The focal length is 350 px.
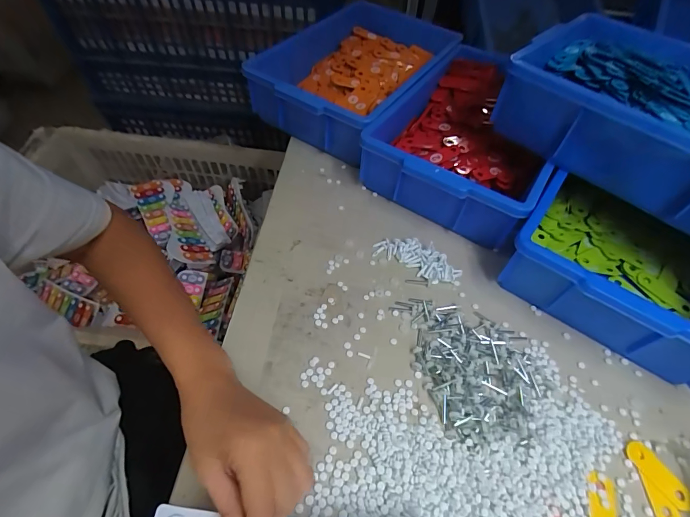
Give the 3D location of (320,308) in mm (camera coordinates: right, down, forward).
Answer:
(-30, 62, 432)

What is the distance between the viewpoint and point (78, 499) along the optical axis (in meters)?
0.317

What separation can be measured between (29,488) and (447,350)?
1.296ft

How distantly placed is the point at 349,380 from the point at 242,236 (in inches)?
29.06

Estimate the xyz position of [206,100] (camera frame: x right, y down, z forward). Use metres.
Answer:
(-0.440, -0.503, 1.119)

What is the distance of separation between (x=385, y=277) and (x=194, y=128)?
1.035m

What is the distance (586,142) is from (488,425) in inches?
13.34

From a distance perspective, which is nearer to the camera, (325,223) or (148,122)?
(325,223)

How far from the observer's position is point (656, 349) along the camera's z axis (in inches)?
14.49

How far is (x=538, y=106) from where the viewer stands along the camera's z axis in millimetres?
431

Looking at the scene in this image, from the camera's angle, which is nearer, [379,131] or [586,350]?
[586,350]

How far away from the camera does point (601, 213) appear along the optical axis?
1.661 feet

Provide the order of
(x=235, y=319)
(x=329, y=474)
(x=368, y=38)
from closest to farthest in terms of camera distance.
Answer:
(x=329, y=474)
(x=235, y=319)
(x=368, y=38)

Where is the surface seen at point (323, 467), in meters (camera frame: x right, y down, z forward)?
(-0.020, 0.198, 0.334)

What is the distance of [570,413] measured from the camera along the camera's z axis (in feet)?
1.222

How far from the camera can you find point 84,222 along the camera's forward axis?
1.038ft

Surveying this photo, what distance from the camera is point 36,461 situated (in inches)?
11.26

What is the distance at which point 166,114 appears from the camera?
117.0 centimetres

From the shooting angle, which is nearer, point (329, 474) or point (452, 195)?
point (329, 474)

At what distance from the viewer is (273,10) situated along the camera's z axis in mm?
852

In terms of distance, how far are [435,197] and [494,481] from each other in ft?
1.064

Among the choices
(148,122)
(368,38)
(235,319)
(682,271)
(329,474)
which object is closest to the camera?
(329,474)

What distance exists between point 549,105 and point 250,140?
3.278ft
